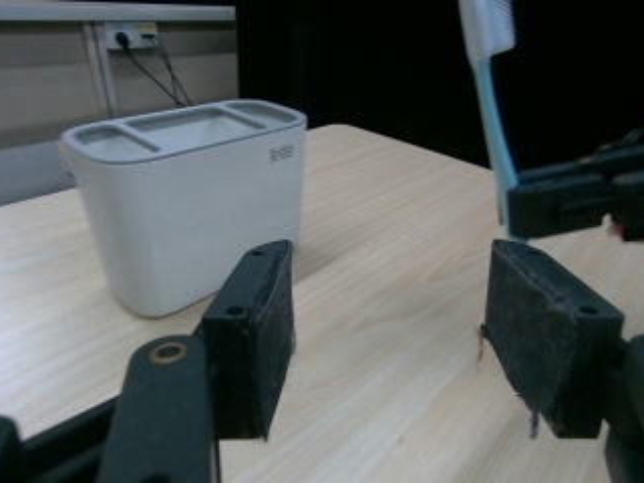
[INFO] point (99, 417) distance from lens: 66 millimetres
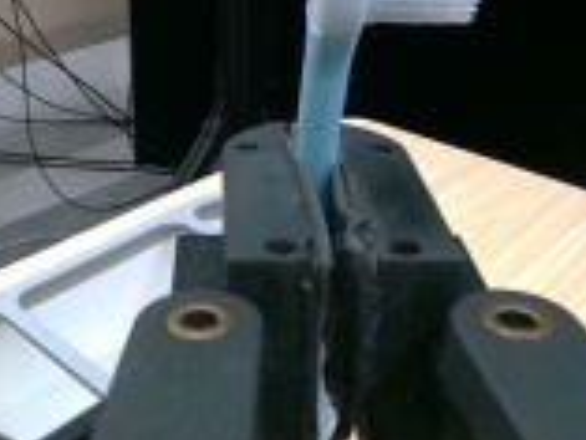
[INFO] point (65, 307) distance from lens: 279 millimetres
